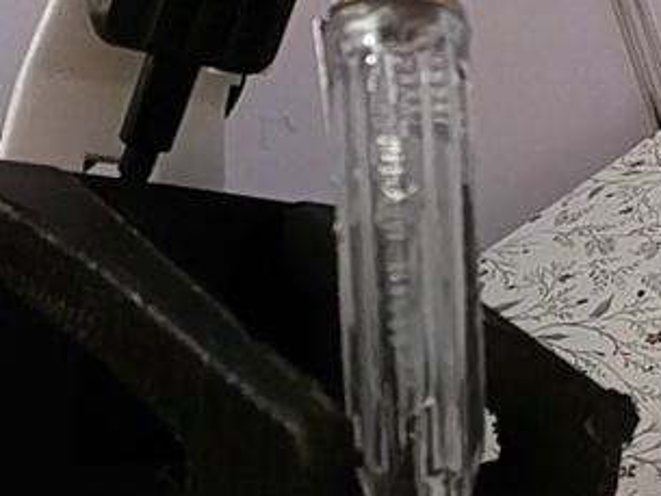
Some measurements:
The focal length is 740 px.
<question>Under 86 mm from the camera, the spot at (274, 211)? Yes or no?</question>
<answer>No</answer>
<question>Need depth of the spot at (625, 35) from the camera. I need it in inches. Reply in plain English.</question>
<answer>The range from the camera to the spot at (625, 35) is 32.6 in.</answer>
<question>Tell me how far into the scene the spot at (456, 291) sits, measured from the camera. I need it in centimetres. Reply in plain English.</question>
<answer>From the lens, the spot at (456, 291) is about 7.0 cm away.</answer>
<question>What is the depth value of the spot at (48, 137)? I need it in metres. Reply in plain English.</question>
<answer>The spot at (48, 137) lies at roughly 0.134 m from the camera.</answer>
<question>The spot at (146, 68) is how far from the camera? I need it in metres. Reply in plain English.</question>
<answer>The spot at (146, 68) has a depth from the camera of 0.134 m.</answer>
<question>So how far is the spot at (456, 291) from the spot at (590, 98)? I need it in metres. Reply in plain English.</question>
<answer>Straight-line distance, the spot at (456, 291) to the spot at (590, 98): 0.831 m.</answer>
